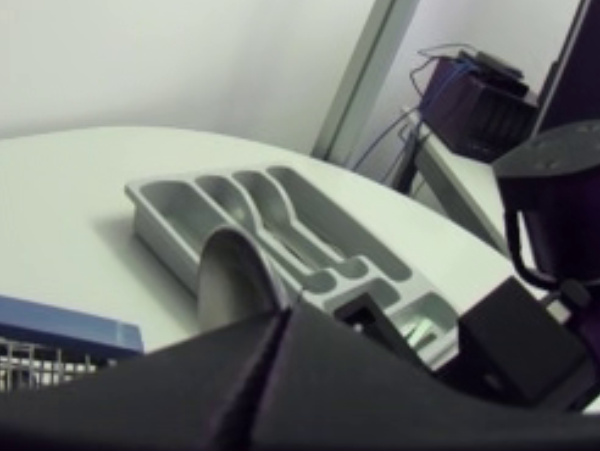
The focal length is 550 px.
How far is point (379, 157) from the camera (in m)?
1.625
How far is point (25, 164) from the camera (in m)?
0.661
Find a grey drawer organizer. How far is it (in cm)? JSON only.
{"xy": [335, 264], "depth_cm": 66.6}
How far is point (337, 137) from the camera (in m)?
1.046
